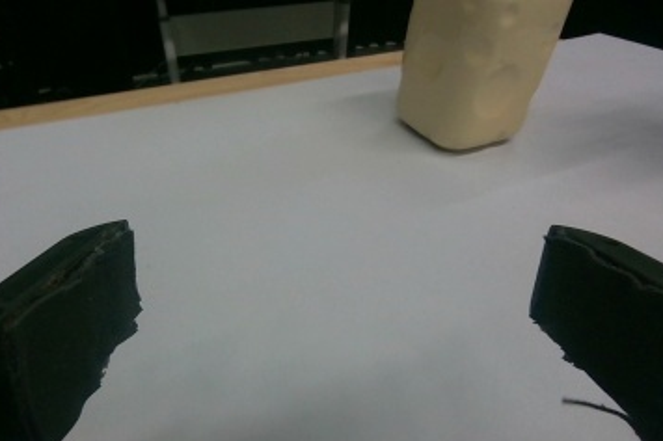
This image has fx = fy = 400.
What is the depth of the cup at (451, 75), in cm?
27.5
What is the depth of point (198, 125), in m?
0.338
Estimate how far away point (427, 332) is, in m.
0.186
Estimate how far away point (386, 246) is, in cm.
22.9
